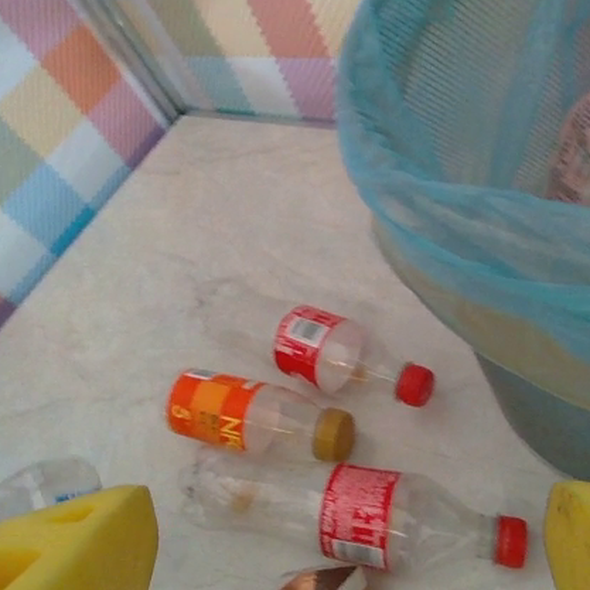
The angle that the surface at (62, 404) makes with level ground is 0°.
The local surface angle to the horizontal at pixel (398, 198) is 65°.
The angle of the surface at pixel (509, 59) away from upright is 10°.
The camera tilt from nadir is 43°.
